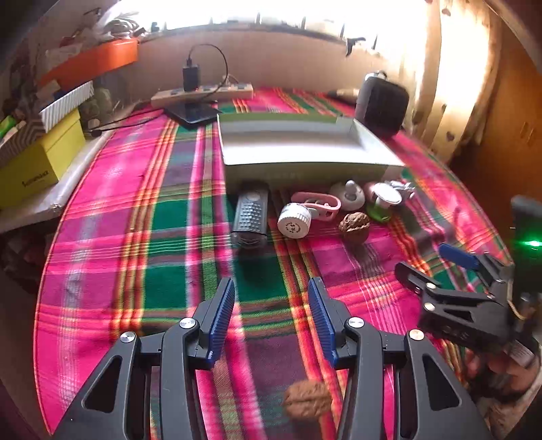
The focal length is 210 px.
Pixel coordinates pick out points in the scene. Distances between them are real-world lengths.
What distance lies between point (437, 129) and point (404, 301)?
990 mm

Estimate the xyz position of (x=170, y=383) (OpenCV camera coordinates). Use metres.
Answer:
(-0.030, 0.046, 0.044)

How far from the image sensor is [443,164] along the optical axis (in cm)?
38.2

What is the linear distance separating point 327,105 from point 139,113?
1.596 ft

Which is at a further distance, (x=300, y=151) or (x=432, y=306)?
(x=300, y=151)

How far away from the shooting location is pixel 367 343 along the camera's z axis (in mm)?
62

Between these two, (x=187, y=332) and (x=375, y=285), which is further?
(x=375, y=285)

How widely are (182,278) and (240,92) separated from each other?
0.454 metres

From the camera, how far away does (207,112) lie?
0.339 meters

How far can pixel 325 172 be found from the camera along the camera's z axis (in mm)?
223

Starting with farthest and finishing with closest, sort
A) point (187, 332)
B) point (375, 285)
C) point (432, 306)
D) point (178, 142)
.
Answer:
point (178, 142), point (375, 285), point (432, 306), point (187, 332)

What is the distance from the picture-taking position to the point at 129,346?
2.22 inches

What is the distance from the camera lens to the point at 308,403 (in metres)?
0.087

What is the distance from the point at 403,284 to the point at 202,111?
0.421 m

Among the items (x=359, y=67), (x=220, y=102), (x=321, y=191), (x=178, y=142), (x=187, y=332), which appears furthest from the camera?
(x=359, y=67)

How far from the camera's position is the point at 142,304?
0.436ft

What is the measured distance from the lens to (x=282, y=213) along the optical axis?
17.7 centimetres

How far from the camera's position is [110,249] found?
0.515ft

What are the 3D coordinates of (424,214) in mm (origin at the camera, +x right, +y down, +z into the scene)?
(217, -21, 237)

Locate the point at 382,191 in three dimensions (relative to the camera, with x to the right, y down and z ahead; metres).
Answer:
(0.121, -0.041, 0.200)

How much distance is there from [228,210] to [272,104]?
35.7 centimetres

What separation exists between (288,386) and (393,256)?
15.7 centimetres
